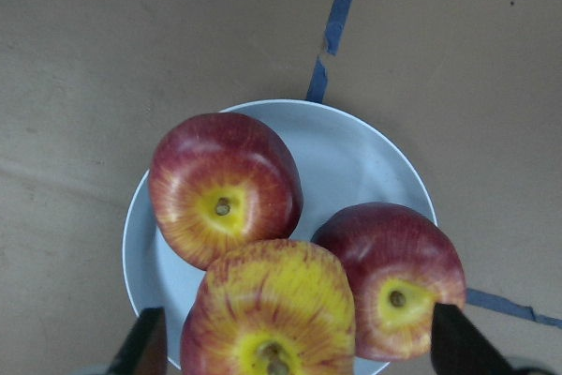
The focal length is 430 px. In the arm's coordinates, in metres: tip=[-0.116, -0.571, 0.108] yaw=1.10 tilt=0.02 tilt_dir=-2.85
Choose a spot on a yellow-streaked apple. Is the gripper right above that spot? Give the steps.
Yellow-streaked apple: pixel (269, 320)
Going straight down, the gripper lands at: (297, 318)
Offset right in the image: about -0.010 m
Offset up in the image: about 0.006 m
Image right, in the arm's axes = (cos(yaw), sin(yaw)) = (cos(1.10), sin(1.10)) = (0.454, 0.891)
Image up, in the arm's axes = (-sin(yaw), cos(yaw)) = (-0.891, 0.454)
Move = offset right * image right + offset up * image up = -0.010 * (0.454, 0.891) + 0.006 * (-0.891, 0.454) = (-0.010, -0.006) m
New position = tip + move = (-0.116, -0.571) + (-0.010, -0.006) = (-0.126, -0.577) m
Distance to move = sqrt((-0.010)^2 + (-0.006)^2) = 0.012 m
Lined up (within 0.02 m)? 0.012 < 0.02, so yes
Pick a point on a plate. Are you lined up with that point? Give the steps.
Plate: pixel (348, 163)
Going straight down, the gripper lands at: (297, 318)
Offset right in the image: about 0.036 m
Offset up in the image: about 0.048 m
Image right, in the arm's axes = (cos(yaw), sin(yaw)) = (cos(1.10), sin(1.10)) = (0.454, 0.891)
Image up, in the arm's axes = (-sin(yaw), cos(yaw)) = (-0.891, 0.454)
Move = offset right * image right + offset up * image up = 0.036 * (0.454, 0.891) + 0.048 * (-0.891, 0.454) = (-0.026, 0.054) m
New position = tip + move = (-0.116, -0.571) + (-0.026, 0.054) = (-0.142, -0.517) m
Distance to move = sqrt((-0.026)^2 + 0.054^2) = 0.060 m
Lined up (within 0.02 m)? 0.060 >= 0.02, so no
